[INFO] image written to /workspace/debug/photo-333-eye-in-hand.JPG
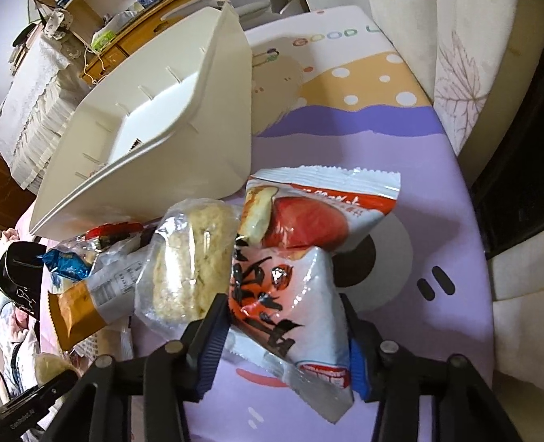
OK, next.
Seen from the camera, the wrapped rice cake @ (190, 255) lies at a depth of 15.1 centimetres.
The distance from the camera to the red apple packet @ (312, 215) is 10.1 centimetres.
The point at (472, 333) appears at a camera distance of 9.7 centimetres.
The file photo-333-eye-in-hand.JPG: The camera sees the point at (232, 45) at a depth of 18.8 centimetres.
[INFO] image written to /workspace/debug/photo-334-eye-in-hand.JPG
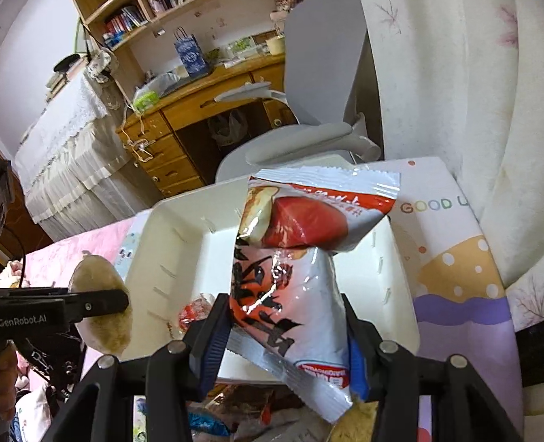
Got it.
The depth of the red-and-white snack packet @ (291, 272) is 9.8 centimetres.
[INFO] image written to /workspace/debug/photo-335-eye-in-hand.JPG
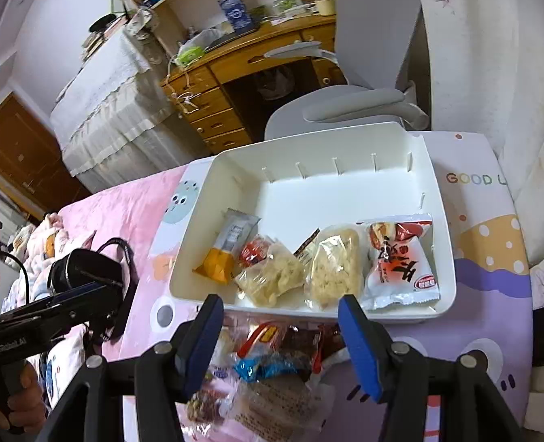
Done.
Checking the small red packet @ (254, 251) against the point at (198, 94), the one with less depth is the small red packet @ (254, 251).
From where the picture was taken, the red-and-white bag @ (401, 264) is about 22.5 centimetres away.
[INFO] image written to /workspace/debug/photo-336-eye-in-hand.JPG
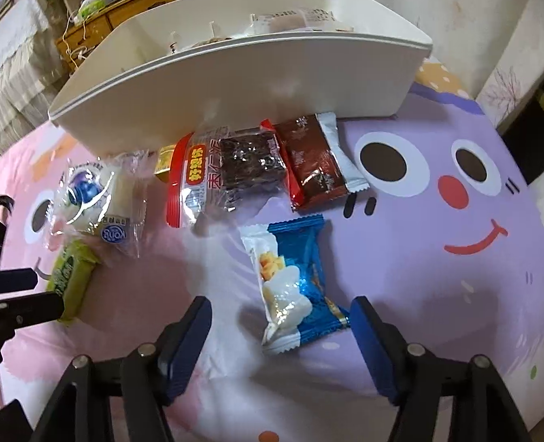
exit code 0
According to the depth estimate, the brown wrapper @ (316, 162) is 15.7 centimetres from the camera.
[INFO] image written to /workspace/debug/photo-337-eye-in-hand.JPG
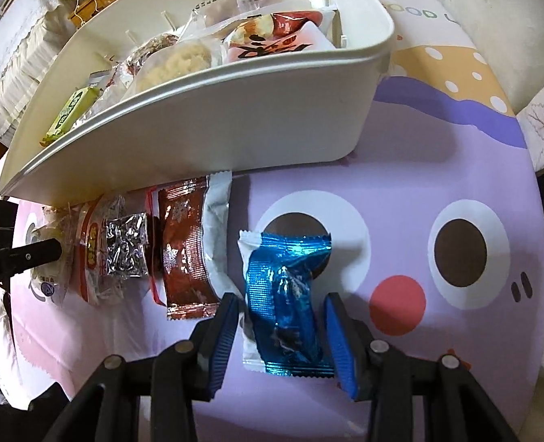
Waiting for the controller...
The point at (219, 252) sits 13.1 centimetres from the camera.
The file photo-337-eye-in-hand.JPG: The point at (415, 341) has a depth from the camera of 10.8 centimetres.
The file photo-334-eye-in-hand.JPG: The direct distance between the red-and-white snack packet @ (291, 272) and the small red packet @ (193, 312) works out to 22.6 centimetres.
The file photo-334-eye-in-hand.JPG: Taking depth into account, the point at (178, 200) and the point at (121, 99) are 141.6 centimetres apart.
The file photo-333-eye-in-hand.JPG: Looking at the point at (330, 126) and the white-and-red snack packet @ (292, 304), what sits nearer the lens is the white-and-red snack packet @ (292, 304).
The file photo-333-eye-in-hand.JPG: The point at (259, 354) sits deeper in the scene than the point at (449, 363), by 4.7 centimetres.
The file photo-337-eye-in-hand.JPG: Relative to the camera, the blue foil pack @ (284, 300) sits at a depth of 10.6 centimetres.
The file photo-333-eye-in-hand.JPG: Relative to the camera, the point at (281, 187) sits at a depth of 11.6 centimetres.
